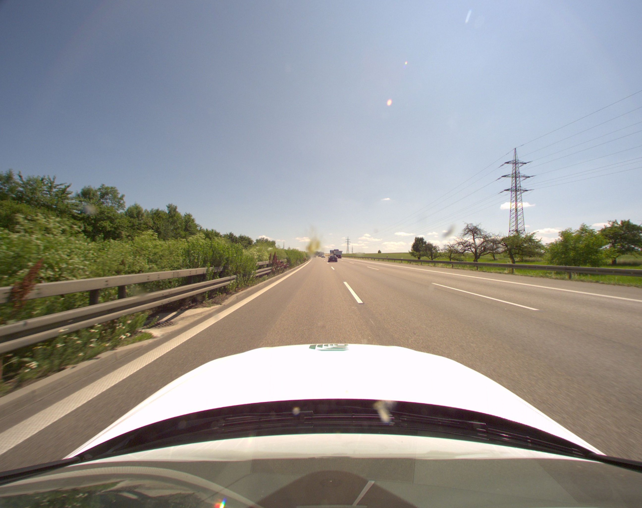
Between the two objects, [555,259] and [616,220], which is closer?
[555,259]

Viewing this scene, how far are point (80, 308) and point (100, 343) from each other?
0.75 metres

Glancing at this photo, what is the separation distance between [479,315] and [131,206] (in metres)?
50.8

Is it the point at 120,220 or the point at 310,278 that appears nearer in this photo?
the point at 310,278

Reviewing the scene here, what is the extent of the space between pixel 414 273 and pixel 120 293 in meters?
17.3

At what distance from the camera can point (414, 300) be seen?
7.77m

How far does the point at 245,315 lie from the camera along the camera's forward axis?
6.13 metres

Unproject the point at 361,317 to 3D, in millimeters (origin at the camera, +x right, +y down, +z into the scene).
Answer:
(857, 1534, 5786)

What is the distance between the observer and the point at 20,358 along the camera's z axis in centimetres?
299

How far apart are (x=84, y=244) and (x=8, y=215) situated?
3152cm

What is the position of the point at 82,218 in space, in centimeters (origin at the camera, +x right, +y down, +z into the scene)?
(-3104, -433, 3065)

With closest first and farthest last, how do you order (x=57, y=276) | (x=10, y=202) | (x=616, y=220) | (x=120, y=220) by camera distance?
(x=57, y=276), (x=10, y=202), (x=120, y=220), (x=616, y=220)

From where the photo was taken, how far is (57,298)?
416 centimetres

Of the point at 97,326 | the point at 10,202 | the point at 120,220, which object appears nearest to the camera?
the point at 97,326

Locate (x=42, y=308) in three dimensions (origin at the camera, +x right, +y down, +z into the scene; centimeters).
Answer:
(-428, 84, 363)

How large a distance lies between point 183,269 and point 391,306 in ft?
22.3

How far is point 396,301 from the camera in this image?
24.8 ft

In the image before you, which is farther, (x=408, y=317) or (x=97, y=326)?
(x=408, y=317)

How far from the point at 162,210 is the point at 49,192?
19522mm

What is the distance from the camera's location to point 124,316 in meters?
4.42

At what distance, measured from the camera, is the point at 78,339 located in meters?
3.42

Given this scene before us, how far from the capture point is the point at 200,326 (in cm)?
528

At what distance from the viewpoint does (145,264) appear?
6428 mm
